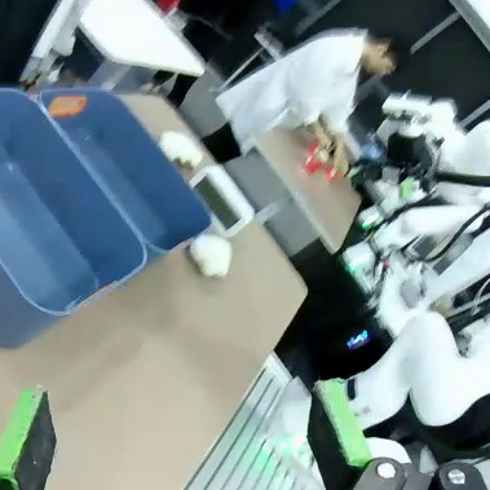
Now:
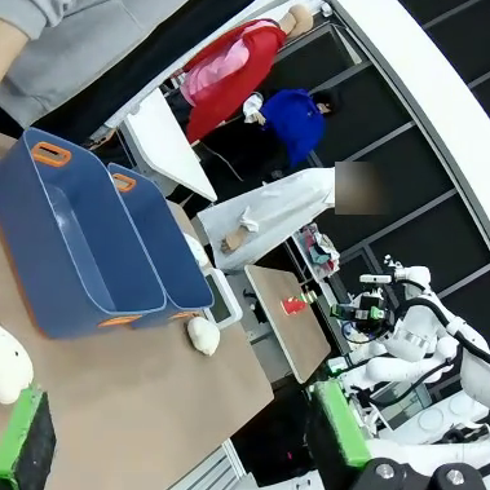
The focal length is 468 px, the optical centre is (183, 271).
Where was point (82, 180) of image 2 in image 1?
[12, 122]
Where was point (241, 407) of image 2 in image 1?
[270, 322]
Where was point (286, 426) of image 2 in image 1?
[328, 292]
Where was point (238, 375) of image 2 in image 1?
[261, 282]
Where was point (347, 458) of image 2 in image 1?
on the gripper
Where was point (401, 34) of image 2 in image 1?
out of view
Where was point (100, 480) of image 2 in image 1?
out of view
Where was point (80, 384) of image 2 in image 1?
[64, 386]
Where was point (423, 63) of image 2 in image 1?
out of view
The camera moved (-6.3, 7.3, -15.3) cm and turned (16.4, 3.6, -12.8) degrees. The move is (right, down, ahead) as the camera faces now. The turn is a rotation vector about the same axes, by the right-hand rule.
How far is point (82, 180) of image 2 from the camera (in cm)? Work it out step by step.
In image 1: (12, 122)
Lens distortion: too large to triangulate
Estimated depth ≈ 75.2 cm
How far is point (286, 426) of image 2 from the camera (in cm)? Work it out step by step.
In image 1: (328, 292)
Lens distortion: too large to triangulate
Estimated depth ≈ 222.3 cm
